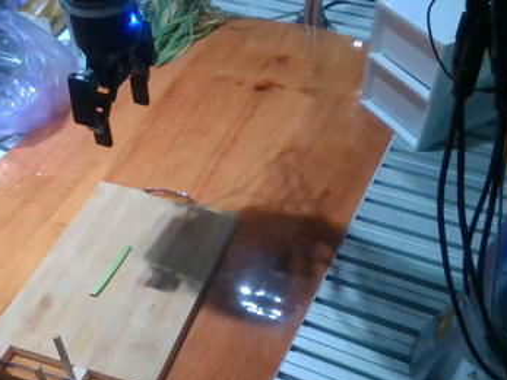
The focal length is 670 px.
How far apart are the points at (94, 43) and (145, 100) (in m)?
0.146
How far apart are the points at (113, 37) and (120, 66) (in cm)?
4.7
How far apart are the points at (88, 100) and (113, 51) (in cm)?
5.8
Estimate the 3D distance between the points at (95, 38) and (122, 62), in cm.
6.1
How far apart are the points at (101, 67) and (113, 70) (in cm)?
2.1
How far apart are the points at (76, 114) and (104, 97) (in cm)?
3.8
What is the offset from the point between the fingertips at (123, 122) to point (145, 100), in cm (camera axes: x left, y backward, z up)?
-2.6, -1.7, 3.2
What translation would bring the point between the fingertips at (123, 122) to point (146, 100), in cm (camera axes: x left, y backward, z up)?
-2.8, -1.6, 3.1
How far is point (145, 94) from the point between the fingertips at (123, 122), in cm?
4.7
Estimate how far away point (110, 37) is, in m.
0.715
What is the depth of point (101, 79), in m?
0.750
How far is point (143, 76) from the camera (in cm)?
83.0
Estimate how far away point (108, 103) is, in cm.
76.9
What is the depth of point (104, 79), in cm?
75.4
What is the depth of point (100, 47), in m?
0.723
